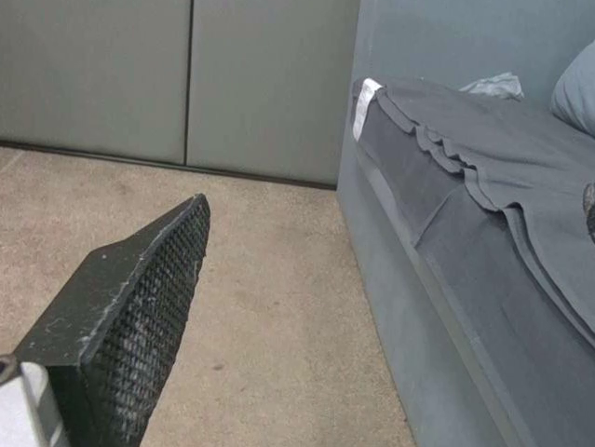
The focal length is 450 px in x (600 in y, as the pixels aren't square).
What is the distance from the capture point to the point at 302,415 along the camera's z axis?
2.055ft

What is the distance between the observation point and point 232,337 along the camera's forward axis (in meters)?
0.727

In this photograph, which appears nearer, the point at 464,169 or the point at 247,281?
the point at 464,169

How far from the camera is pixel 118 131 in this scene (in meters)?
1.167

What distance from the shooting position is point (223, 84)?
114.0cm

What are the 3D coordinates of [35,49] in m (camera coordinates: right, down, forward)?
(-0.589, -0.298, 1.098)

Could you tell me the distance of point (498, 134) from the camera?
23.97 inches

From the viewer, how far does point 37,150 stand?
114.7 cm

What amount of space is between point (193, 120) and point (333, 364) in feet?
2.161

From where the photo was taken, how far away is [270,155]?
47.41 inches

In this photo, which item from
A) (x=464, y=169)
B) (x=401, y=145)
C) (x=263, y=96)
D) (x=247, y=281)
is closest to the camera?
(x=464, y=169)

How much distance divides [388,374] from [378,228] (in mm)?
193

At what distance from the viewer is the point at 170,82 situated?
1133 mm

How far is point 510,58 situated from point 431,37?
0.645 feet

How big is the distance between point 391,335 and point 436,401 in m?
0.174

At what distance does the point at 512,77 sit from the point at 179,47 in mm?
780

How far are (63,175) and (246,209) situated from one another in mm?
399

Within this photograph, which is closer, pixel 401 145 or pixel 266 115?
pixel 401 145

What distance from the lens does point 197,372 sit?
66.3cm

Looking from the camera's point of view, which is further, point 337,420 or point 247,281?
point 247,281

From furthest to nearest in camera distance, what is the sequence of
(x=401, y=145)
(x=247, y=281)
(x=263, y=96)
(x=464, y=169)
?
(x=263, y=96) → (x=247, y=281) → (x=401, y=145) → (x=464, y=169)

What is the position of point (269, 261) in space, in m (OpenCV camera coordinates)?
(-0.052, 0.055, 0.910)

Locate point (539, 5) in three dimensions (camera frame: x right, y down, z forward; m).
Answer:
(0.548, -0.372, 0.948)
